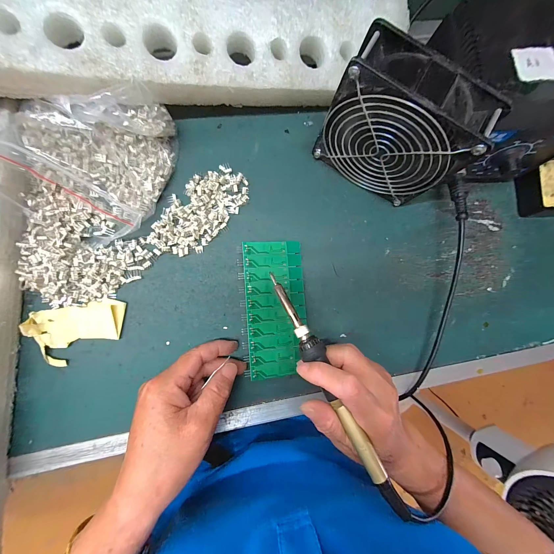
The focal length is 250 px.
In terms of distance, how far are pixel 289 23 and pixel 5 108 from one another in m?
0.269

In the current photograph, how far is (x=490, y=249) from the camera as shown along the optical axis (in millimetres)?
300

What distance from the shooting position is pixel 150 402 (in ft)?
0.626

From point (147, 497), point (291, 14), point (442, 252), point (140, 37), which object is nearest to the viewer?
point (147, 497)

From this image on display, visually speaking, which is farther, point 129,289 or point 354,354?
point 129,289

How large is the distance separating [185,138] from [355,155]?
0.593 feet

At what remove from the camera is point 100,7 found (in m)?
0.201

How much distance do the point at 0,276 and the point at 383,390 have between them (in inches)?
13.58

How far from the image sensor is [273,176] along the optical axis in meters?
0.285

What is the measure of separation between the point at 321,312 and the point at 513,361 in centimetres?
24.4

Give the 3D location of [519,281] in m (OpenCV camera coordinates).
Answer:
(0.287, 0.005, 0.300)

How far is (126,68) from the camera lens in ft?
0.686

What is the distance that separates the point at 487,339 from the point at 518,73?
0.856ft

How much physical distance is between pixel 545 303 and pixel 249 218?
36.7cm

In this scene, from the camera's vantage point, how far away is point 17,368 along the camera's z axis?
0.244 meters

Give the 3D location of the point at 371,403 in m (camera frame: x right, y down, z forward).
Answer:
(0.070, 0.094, 0.188)

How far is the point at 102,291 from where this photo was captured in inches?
9.90

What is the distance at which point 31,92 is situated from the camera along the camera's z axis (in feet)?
0.700

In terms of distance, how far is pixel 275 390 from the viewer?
270mm

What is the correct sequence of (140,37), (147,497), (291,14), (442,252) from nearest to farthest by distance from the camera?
(147,497)
(140,37)
(291,14)
(442,252)

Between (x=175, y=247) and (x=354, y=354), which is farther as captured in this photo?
(x=175, y=247)

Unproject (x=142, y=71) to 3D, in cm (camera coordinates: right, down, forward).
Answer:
(-11.3, -17.3, 21.3)

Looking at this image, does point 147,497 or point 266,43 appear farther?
point 266,43
